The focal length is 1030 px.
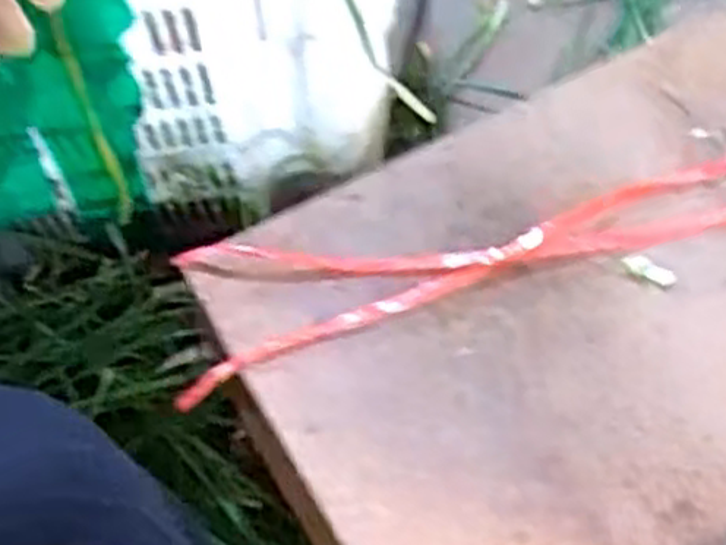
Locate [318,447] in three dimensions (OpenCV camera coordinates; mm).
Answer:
(-20, 80, 471)

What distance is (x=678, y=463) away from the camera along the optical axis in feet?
1.50

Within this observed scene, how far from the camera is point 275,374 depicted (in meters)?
0.49

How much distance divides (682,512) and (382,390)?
0.14 metres

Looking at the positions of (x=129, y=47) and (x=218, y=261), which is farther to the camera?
(x=129, y=47)

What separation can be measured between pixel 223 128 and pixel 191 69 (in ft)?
0.20

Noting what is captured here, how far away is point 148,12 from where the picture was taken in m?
0.57

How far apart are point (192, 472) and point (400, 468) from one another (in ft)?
0.95

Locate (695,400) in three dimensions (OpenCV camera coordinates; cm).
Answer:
(15.5, 5.9, 47.3)

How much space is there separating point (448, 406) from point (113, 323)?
0.35 meters

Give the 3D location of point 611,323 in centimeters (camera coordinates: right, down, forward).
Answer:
(12.2, 2.5, 50.1)

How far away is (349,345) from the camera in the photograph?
50.1 centimetres

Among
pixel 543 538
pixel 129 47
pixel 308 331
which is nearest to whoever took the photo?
pixel 543 538

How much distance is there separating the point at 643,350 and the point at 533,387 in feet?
0.19

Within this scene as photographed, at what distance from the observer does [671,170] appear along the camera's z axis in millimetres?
543

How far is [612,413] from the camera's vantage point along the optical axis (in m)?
0.47

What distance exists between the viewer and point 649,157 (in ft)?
1.79

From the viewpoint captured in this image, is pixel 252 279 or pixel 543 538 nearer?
pixel 543 538

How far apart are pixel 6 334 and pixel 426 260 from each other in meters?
0.37

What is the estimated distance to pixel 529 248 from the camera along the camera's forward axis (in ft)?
1.69

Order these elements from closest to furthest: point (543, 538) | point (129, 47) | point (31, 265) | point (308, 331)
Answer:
point (543, 538), point (308, 331), point (129, 47), point (31, 265)

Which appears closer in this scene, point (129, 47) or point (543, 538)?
point (543, 538)

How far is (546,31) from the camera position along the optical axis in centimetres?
97.5
